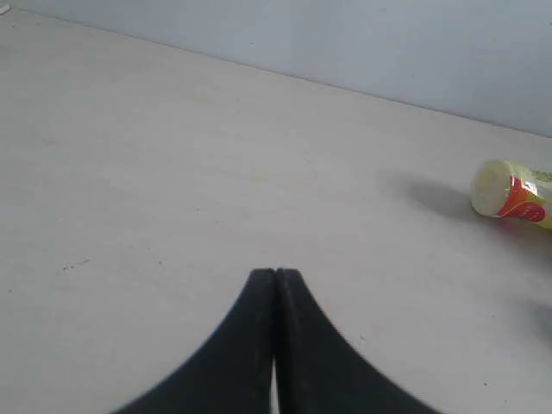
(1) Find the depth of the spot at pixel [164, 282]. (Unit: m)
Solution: I'd estimate 0.309 m.
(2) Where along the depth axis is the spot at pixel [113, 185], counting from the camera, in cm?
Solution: Somewhere near 37.6 cm.
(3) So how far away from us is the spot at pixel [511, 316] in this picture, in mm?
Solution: 363 mm from the camera.
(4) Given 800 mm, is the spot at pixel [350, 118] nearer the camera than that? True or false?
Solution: True
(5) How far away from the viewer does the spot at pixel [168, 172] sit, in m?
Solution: It's about 0.408 m away.
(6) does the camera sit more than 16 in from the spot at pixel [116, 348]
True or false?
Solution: False
